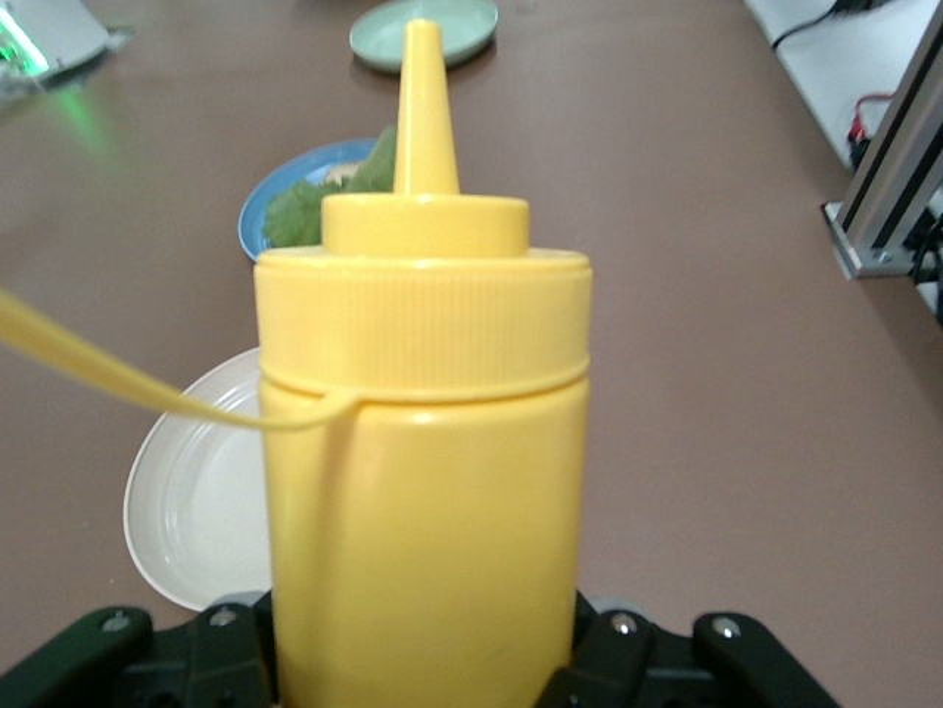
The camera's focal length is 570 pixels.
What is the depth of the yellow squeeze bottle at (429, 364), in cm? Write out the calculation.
Actual size ≈ 4.7 cm
Edges: (261, 364), (587, 364)
Size in the image = 587 − 261 = 326 px
Distance = focal length × actual size / size in the image = 570 × 4.7 / 326 = 8.2 cm
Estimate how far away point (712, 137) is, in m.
0.569
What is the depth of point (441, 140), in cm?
8.8
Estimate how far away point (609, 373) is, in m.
0.411
